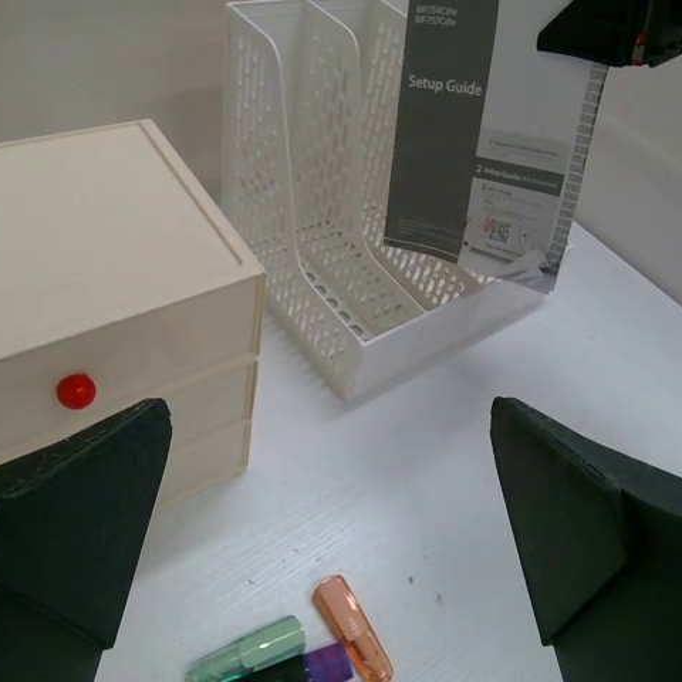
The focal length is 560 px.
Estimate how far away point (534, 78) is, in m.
0.43
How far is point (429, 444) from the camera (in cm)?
54.8
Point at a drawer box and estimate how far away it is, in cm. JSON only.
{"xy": [33, 272], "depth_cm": 28.6}
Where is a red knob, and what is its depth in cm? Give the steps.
Position in the image: (76, 388)
Opposite edges: (76, 372), (76, 409)
Size in the image = 409 - 372 = 37 px
True size ≈ 1.9 cm
Depth = focal length × true size / size in the image = 560 × 1.9 / 37 = 28.8 cm
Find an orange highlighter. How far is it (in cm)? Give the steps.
Position in the image: (351, 647)
Opposite edges: (339, 641), (370, 623)
Size in the image = √((370 - 339)² + (641 - 623)²) = 36 px
True size ≈ 2.6 cm
Depth = focal length × true size / size in the image = 560 × 2.6 / 36 = 40.4 cm
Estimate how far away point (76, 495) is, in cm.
9.9
